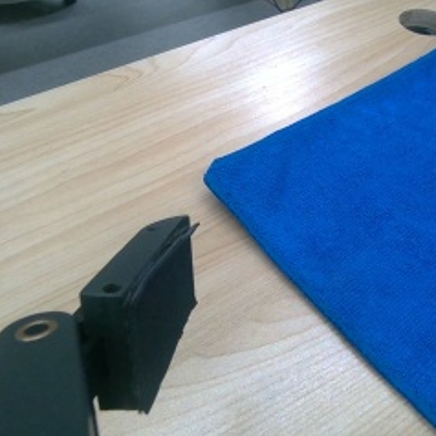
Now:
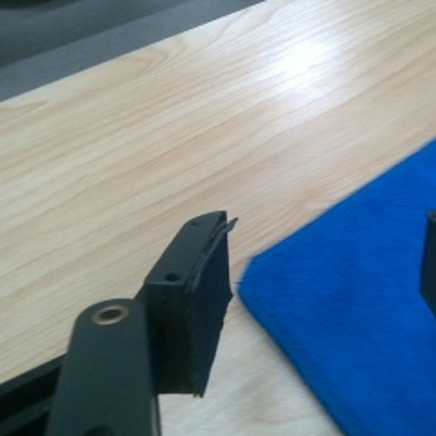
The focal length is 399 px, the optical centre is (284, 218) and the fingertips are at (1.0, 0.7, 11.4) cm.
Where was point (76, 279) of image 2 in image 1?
[56, 250]
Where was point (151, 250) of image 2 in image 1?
[119, 229]
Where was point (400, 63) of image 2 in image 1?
[337, 86]
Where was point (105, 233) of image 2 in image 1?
[81, 215]
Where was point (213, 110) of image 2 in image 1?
[179, 119]
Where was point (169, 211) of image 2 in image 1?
[136, 199]
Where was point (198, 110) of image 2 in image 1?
[166, 119]
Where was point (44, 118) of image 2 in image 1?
[32, 122]
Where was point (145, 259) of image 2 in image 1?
[114, 236]
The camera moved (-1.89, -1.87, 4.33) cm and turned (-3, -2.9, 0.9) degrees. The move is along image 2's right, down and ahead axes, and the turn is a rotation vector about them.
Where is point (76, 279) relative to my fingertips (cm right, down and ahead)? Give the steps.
Match in image 1: (56, 250)
Lens distortion: small
Without the rotation = (56, 250) rotated by (3, 2.9, -0.9) degrees = (83, 232)
Shift in y = 232 - 279 = -47 px
Pixels from centre = 232 - 218 = 14 px
Depth = (focal length * move down - pixels from centre * move ahead) / shift = (399 * (-1.87) - 14 * 4.33) / (-47) = (-746.13 - 60.62) / (-47) = -806.75 / (-47) = 17.2 cm
Right of the camera ~ -9.1 cm
Down from the camera ~ 2.7 cm
From the fingertips = (right, down, depth) - fingertips = (-9.1, 2.7, 17.2) - (1.0, 0.7, 11.4) = (-10.1, 2.0, 5.8) cm
Would closing now pinch that exact spot? no
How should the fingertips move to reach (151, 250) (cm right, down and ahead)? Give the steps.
Match in image 1: (119, 229)
Lens distortion: small
Without the rotation = (119, 229) rotated by (3, 2.9, -0.9) degrees = (142, 210)
Shift in y = 210 - 250 = -40 px
Pixels from centre = 210 - 218 = -8 px
Depth = (focal length * move down - pixels from centre * move ahead) / shift = (399 * (-1.87) - (-8) * 4.33) / (-40) = (-746.13 - (-34.64)) / (-40) = -711.49 / (-40) = 17.8 cm
Right of the camera = (x - centre x) * depth / focal length = (151 - 284) * 17.8 / 399 = -5.9 cm
Down from the camera = (y - centre y) * depth / focal length = (250 - 218) * 17.8 / 399 = 1.4 cm
From the fingertips = (right, down, depth) - fingertips = (-5.9, 1.4, 17.8) - (1.0, 0.7, 11.4) = (-6.9, 0.7, 6.4) cm
Would closing now pinch that exact spot? no
